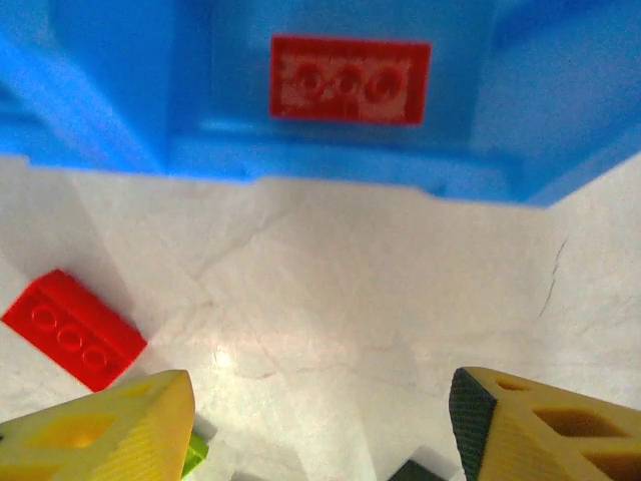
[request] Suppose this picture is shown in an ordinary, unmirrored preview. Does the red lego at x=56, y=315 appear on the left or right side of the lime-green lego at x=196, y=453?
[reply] left
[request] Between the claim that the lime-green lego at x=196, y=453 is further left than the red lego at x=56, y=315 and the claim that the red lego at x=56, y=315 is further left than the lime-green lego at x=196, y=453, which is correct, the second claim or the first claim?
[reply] the second claim
